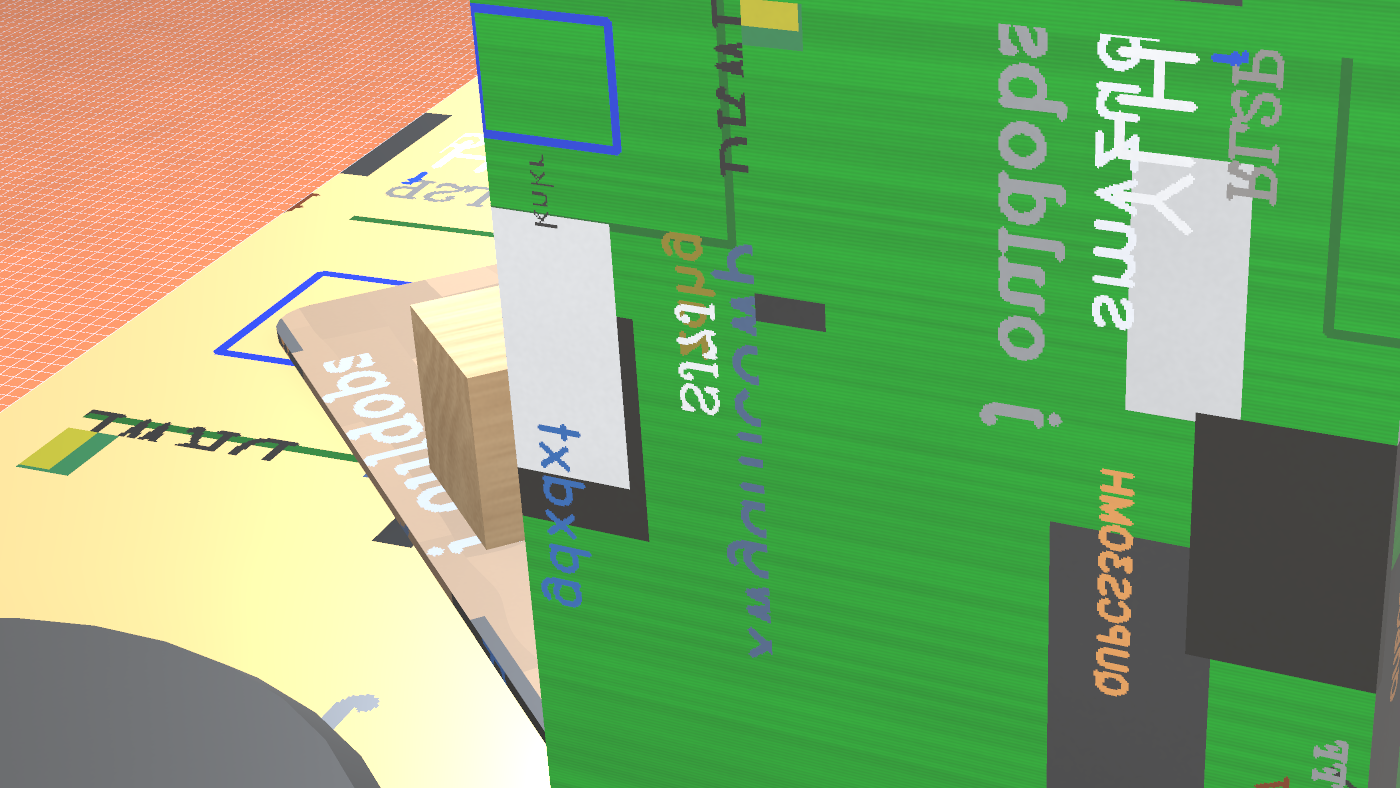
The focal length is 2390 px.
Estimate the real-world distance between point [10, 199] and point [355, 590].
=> 194.9 cm
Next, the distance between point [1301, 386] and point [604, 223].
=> 7.5 cm
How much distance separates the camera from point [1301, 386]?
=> 22.5 cm
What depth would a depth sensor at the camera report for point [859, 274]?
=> 24.2 cm
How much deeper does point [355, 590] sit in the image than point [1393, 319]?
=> 20.1 cm
